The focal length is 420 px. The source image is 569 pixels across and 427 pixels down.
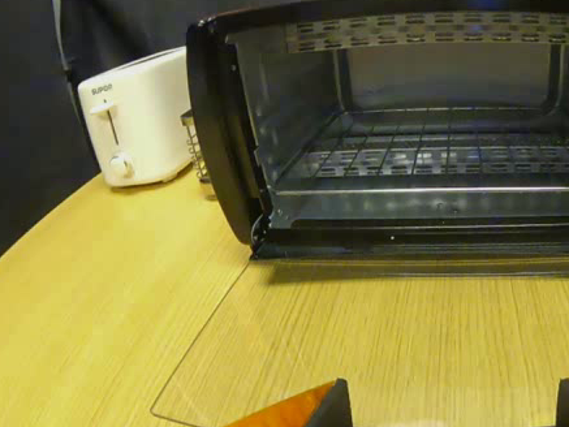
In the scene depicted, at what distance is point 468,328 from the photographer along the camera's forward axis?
7.89 inches

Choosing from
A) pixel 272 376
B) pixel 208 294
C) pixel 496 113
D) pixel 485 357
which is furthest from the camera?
pixel 496 113

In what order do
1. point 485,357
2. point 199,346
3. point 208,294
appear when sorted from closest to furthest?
point 485,357, point 199,346, point 208,294

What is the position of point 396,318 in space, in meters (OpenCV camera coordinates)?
(0.061, 0.068, 0.224)

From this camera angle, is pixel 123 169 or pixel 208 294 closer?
pixel 208 294

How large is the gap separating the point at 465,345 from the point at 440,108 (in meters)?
0.309

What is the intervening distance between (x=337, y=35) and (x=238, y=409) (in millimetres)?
226

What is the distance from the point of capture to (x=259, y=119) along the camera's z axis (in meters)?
0.269

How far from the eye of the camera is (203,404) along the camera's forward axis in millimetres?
206

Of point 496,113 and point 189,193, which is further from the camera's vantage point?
point 189,193

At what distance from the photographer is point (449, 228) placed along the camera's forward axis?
0.240 metres

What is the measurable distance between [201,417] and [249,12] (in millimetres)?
240

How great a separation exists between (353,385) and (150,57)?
0.546 metres

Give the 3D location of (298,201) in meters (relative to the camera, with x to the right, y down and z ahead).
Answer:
(0.010, -0.010, 0.288)

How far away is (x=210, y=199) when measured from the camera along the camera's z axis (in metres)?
0.416

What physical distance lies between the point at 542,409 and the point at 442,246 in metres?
0.128

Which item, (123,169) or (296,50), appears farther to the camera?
(123,169)

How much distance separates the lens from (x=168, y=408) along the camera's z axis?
0.684ft

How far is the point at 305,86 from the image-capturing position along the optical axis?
32.8 cm

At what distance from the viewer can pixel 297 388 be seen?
20.0 cm

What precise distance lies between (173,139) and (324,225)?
0.285m

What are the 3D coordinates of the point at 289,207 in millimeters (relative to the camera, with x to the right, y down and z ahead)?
(3, -5, 290)

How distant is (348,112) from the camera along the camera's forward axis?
427 mm
